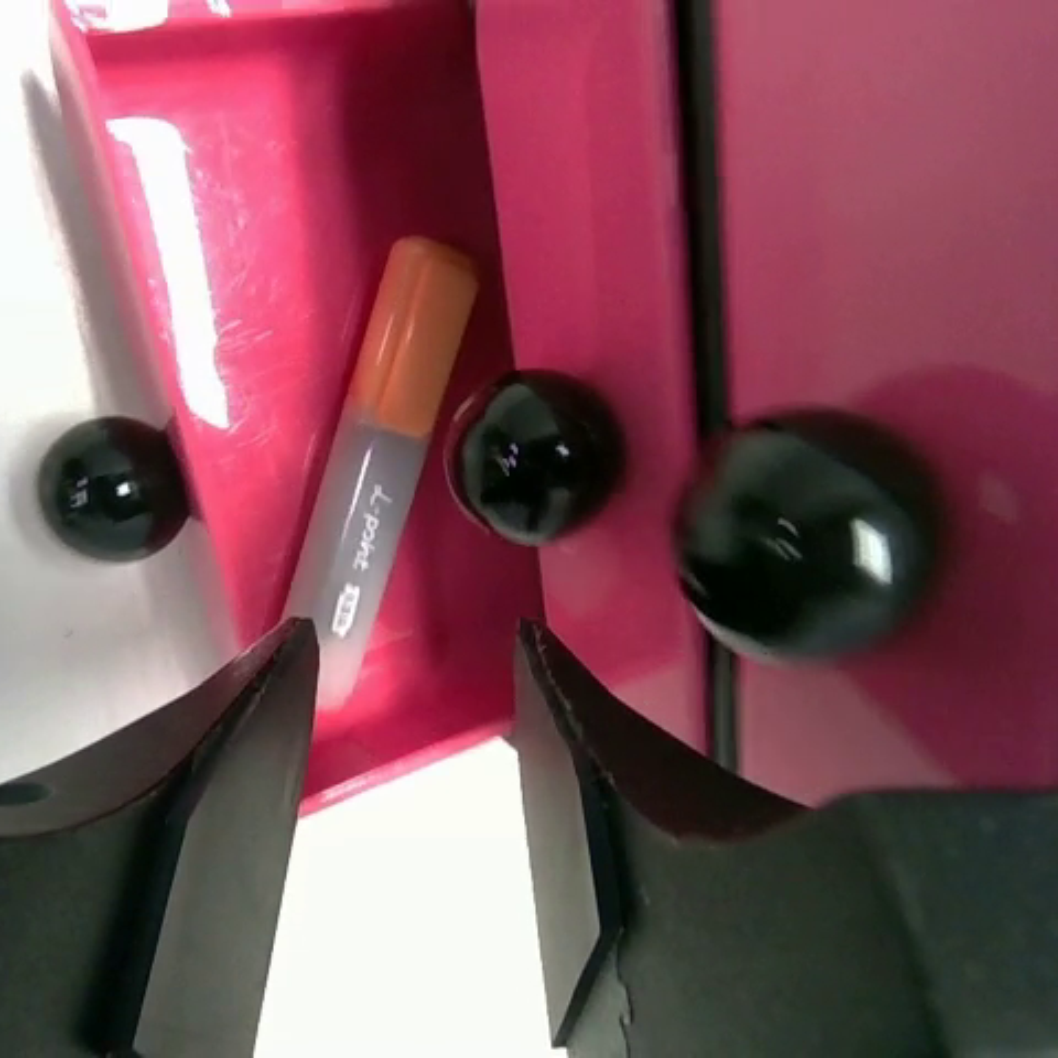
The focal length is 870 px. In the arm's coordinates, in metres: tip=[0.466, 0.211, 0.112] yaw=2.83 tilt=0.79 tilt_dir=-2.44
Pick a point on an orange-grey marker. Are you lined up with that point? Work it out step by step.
Orange-grey marker: pixel (428, 292)
Where the gripper would land, going straight down: (279, 541)
Gap right in the picture ~ 0.032 m
Gap up in the picture ~ 0.061 m
Picture right, in the arm's axes = (cos(yaw), sin(yaw)) = (cos(2.83), sin(2.83)) = (-0.952, 0.307)
Picture up, in the arm's axes = (-sin(yaw), cos(yaw)) = (-0.307, -0.952)
Move = gap right * picture right + gap up * picture up = 0.032 * (-0.952, 0.307) + 0.061 * (-0.307, -0.952) = (-0.049, -0.048) m
New position = tip + move = (0.466, 0.211) + (-0.049, -0.048) = (0.417, 0.163) m
Length of the move = sqrt((-0.049)**2 + (-0.048)**2) = 0.069 m
Lined up (within 0.02 m)? 0.069 >= 0.02, so no
